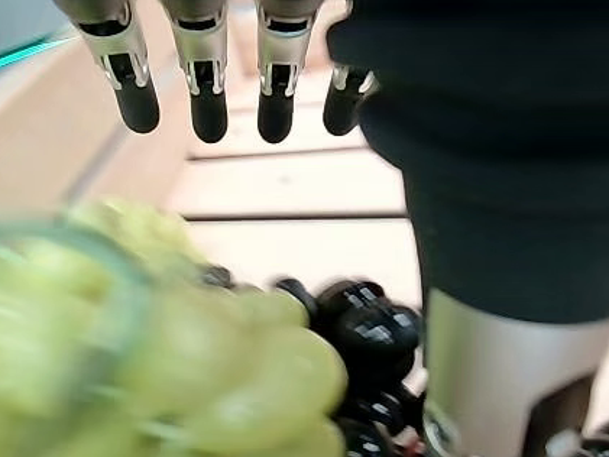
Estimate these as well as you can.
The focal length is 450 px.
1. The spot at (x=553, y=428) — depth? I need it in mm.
approximately 74 millimeters
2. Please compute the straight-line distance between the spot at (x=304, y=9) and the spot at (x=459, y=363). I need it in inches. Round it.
approximately 4 inches
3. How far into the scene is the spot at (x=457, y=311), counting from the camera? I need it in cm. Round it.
approximately 7 centimeters
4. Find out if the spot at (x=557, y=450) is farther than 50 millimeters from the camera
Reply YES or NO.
YES
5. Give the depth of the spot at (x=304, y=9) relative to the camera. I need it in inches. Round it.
approximately 5 inches
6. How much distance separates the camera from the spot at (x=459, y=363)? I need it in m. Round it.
approximately 0.07 meters
